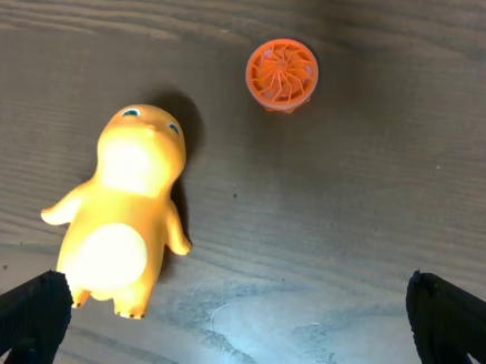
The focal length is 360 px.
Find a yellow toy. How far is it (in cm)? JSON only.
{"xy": [119, 212], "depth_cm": 22.7}
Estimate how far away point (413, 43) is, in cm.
26.9
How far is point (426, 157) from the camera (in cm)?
25.9
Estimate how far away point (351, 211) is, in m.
0.26
